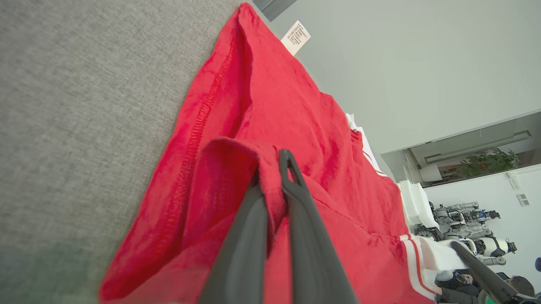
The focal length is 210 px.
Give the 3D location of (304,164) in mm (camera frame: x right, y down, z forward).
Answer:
(33, 19, 201)

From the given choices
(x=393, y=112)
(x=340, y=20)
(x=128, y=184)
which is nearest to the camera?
(x=128, y=184)

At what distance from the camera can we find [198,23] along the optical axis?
15.6 centimetres

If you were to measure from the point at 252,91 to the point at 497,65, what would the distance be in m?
0.936

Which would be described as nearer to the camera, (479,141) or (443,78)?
(443,78)

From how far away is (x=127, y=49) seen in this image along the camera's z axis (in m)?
0.108

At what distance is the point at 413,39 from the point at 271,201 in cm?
75.3

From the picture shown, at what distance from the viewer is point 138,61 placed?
4.34 inches

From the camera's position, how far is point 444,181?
392.8cm

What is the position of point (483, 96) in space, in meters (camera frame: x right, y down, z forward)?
(0.824, -0.189, 0.762)

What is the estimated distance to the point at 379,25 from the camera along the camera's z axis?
0.571m

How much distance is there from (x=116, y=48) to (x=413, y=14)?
70.7 cm

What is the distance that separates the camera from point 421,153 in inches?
161.65

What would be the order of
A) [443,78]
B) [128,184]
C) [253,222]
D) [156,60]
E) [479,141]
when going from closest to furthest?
[253,222], [128,184], [156,60], [443,78], [479,141]

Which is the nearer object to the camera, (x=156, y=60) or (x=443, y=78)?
(x=156, y=60)

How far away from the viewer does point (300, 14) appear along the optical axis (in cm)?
56.1

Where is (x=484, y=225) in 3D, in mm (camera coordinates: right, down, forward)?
(2738, 1030, 2506)

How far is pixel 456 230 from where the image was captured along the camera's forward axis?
2584mm

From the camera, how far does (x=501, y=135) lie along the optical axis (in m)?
3.470

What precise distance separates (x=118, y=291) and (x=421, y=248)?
1.039 feet

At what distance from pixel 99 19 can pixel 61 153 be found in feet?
0.238

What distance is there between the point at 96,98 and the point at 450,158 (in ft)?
17.781

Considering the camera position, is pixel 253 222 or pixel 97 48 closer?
pixel 253 222
